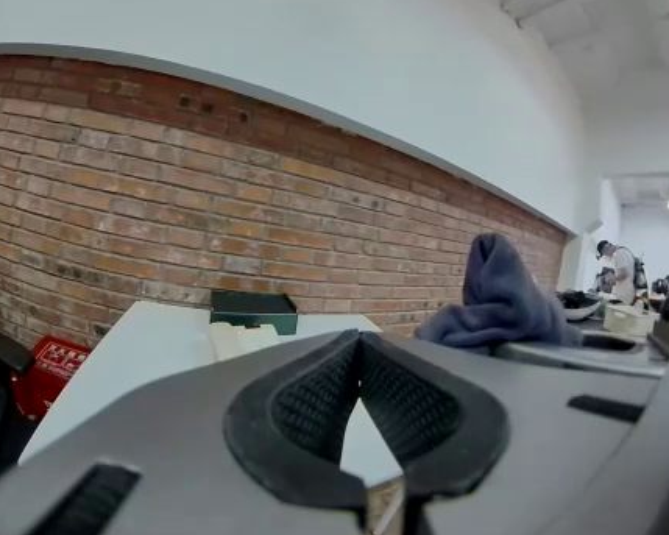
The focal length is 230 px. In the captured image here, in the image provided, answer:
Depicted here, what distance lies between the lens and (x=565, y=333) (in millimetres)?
109

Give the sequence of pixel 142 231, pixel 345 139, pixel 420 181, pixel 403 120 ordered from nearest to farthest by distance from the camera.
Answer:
pixel 142 231
pixel 403 120
pixel 345 139
pixel 420 181

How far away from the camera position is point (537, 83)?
3.290 ft

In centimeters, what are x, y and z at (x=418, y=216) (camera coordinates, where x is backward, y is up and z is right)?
(-98.1, 22.0, 37.3)

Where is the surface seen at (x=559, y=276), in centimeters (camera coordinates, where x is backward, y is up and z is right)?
(-188.3, -22.3, 231.8)

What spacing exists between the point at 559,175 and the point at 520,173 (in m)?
0.77

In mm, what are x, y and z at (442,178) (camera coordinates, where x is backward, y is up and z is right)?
(-986, 409, 511)

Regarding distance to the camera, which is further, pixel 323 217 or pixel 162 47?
pixel 323 217

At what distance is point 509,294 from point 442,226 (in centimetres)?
105.2

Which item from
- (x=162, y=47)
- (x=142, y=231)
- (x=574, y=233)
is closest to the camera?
(x=162, y=47)

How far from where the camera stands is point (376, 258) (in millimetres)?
943

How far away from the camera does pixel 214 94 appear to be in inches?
22.70

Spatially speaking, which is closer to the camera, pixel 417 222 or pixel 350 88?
pixel 350 88

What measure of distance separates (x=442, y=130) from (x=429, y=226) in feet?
1.43

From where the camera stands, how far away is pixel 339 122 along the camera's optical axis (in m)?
0.67

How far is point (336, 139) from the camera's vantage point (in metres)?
0.76

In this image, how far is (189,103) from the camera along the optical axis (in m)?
0.56

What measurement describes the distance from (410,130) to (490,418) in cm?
87.5

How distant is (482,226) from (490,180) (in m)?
0.32

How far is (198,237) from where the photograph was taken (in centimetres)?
68.4

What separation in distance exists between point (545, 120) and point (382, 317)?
1.81m

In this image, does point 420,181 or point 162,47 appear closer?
point 162,47

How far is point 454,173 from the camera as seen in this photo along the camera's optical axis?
36.99 inches
